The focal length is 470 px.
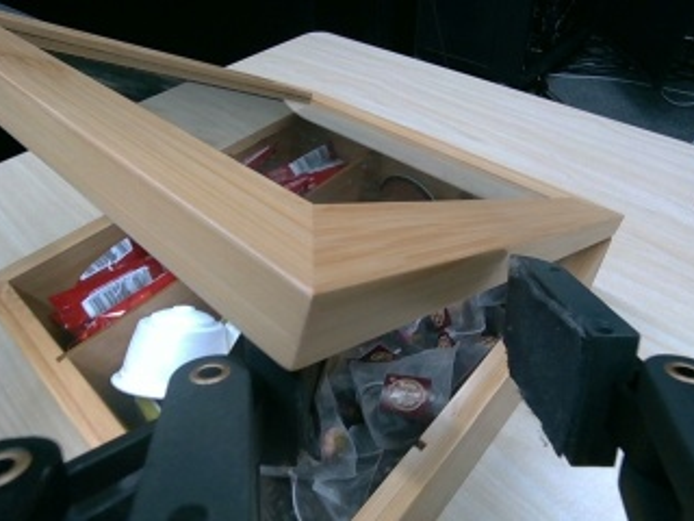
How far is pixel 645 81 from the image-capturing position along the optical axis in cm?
177.9

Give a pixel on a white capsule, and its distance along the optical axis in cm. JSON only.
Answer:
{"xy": [172, 339], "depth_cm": 20.6}

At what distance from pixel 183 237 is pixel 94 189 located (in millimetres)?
31

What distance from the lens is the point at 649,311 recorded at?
0.287 meters

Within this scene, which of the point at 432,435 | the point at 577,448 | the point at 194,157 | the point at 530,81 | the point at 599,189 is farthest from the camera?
the point at 530,81

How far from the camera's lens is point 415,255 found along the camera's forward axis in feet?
0.276

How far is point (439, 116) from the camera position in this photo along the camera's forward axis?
1.564ft

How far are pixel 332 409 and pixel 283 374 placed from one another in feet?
0.440

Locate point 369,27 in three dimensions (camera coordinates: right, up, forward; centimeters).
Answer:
(8.2, 81.7, 164.2)

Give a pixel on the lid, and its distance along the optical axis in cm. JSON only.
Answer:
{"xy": [352, 248], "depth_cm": 7.9}

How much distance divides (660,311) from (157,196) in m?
0.312

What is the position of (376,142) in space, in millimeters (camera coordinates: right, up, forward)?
(20, 78, 311)

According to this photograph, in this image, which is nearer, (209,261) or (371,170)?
(209,261)

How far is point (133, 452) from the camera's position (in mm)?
63

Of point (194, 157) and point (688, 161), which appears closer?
point (194, 157)

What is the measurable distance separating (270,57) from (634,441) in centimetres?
62.5

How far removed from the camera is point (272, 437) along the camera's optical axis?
7.3cm

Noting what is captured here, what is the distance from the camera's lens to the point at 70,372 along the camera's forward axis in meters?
0.202

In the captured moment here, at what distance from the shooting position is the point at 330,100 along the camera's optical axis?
0.362 metres
